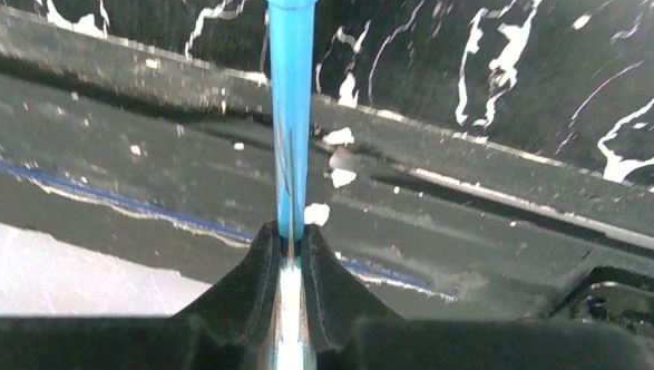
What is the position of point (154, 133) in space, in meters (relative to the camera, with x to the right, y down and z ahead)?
(-0.079, -0.024, 0.214)

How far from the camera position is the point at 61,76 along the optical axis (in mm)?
197

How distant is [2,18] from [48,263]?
0.185 m

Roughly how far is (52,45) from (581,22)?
191 millimetres

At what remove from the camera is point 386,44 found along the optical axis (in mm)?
162

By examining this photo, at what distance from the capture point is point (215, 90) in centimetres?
19.2

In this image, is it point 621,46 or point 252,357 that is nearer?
point 252,357

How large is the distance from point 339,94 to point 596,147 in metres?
0.096

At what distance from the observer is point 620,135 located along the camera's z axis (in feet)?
0.574

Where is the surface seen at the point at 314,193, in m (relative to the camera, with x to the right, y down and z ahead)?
(-0.006, 0.004, 0.225)

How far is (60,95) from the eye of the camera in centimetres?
20.5

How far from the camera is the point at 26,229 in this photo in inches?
11.09

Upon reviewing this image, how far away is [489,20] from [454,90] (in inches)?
1.09

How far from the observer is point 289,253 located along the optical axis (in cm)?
12.1

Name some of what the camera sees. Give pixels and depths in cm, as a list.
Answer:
- table (549, 33): 15.2 cm

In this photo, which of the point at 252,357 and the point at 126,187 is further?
the point at 126,187

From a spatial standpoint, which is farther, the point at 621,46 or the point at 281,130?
the point at 621,46

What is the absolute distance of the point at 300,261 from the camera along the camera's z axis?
11.2 cm
